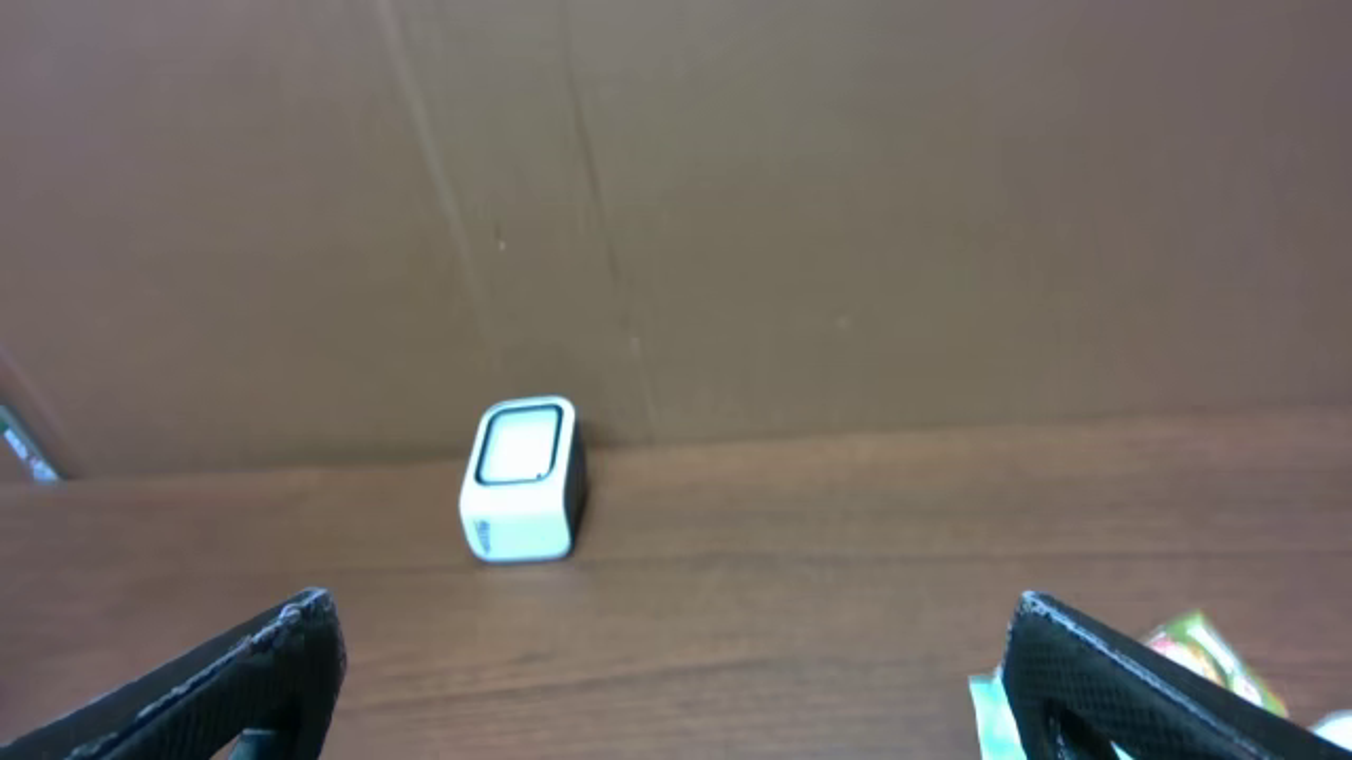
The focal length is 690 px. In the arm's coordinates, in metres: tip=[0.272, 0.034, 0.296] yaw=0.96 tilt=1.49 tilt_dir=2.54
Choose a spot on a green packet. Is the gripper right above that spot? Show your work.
Green packet: at (1186, 640)
Spot straight below the gripper: below the image
Gap right in the image ≈ 0.219 m
Gap up in the image ≈ 0.170 m
Image right, in the arm's axes = (cos(yaw), sin(yaw)) = (cos(0.96), sin(0.96)) = (0.574, 0.819)
Image up, in the arm's axes = (-sin(yaw), cos(yaw)) = (-0.819, 0.574)
Move = gap right × image right + gap up × image up = 0.219 × (0.574, 0.819) + 0.170 × (-0.819, 0.574) = (-0.014, 0.277) m
Goal = tip + move = (0.272, 0.034) + (-0.014, 0.277) = (0.258, 0.311) m
Length of the move = √((-0.014)² + 0.277²) = 0.277 m
Lined up (within 0.02 m)? 0.277 ≥ 0.02, so no
